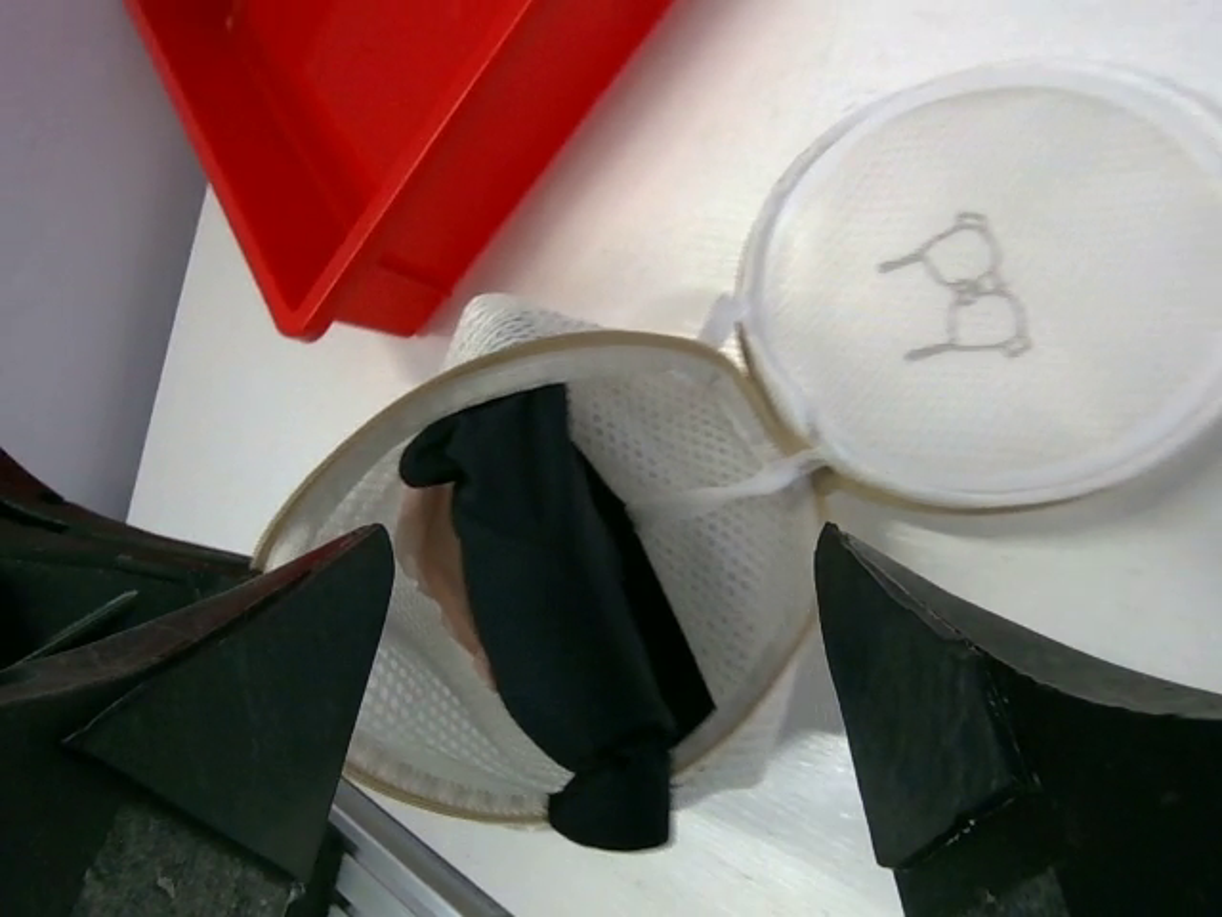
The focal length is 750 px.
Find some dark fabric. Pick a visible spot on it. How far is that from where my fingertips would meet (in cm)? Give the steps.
Where the fingertips would meet: at (599, 548), depth ≈ 14.9 cm
Dark fabric: at (592, 660), depth ≈ 18.5 cm
Ahead = object depth - fingertip depth = 18.5 - 14.9 = 3.6 cm
Right of the fingertips ≈ -0.3 cm
Down from the fingertips ≈ 3.2 cm
Straight-line distance = √(ahead² + right² + down²) = √(3.6² + (-0.3)² + 3.2²) = 4.8 cm
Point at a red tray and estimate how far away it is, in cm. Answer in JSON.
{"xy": [371, 134], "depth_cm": 48.3}
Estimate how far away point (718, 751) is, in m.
0.211
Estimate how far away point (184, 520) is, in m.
0.563
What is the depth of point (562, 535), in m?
0.198
